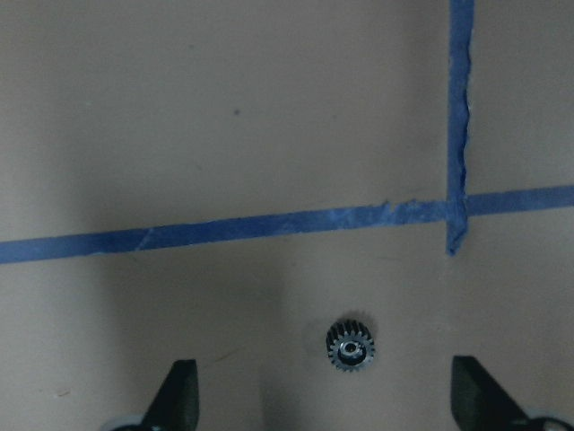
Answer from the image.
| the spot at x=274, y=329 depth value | 197 millimeters. |
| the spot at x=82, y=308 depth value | 192 millimeters. |
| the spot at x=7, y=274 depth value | 187 millimeters. |
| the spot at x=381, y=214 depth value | 185 millimeters. |
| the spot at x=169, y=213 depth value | 183 millimeters. |
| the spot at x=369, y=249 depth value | 189 millimeters. |
